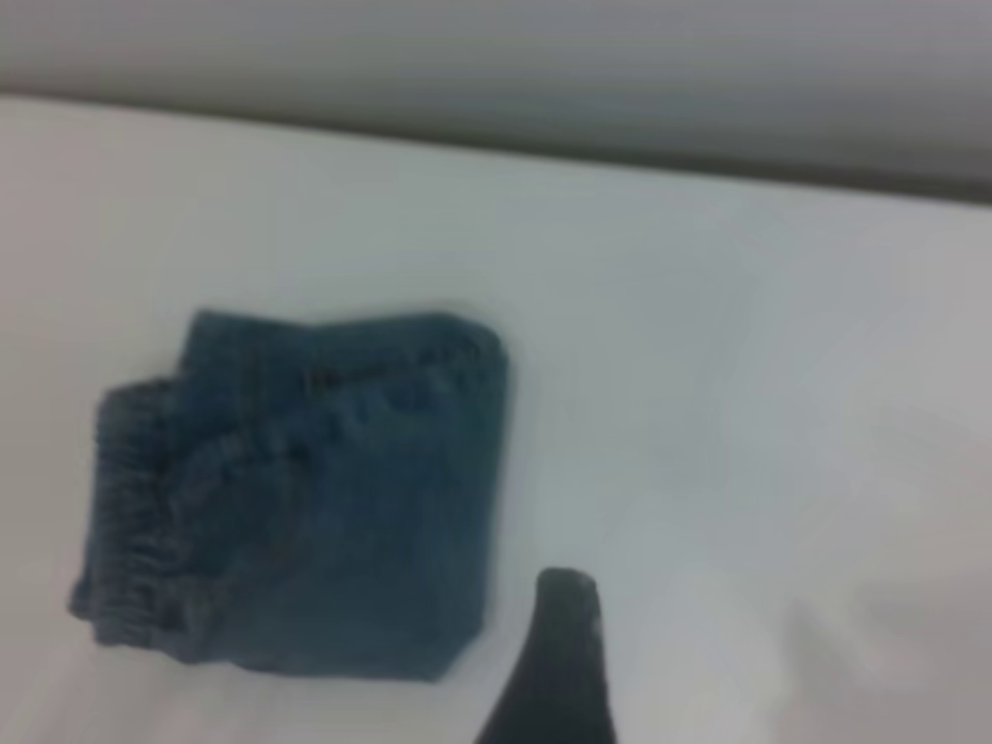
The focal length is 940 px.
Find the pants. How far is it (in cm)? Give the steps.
Pixel: (312, 482)
Opposite edges: (97, 466), (493, 507)
Span in the image = √((493 − 97)² + (507 − 466)²) = 398 px
Actual span ≈ 24.9 cm
Distance from the camera = focal length × actual span ÷ span in the image = 940 × 24.9 ÷ 398 = 58.8 cm
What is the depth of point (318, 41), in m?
0.626
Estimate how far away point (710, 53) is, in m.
0.550
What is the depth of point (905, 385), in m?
0.517
